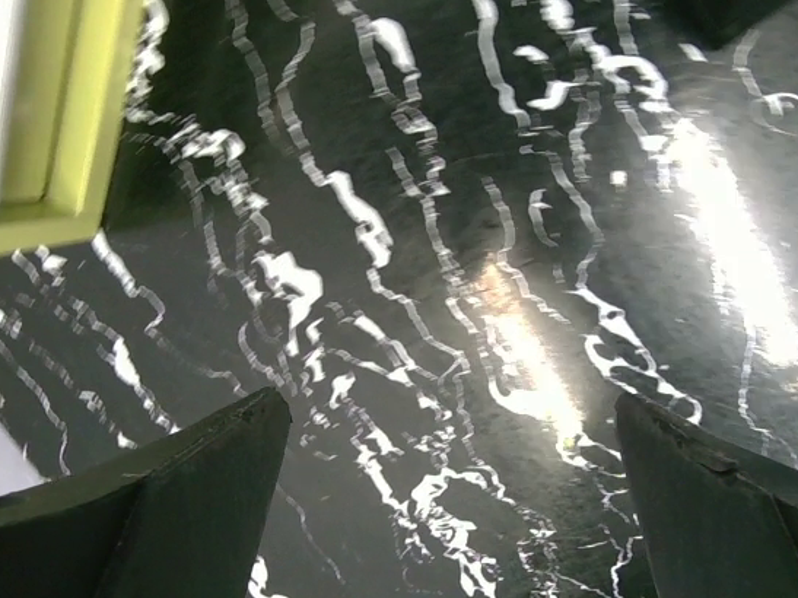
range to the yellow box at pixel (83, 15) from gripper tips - 0.265 metres
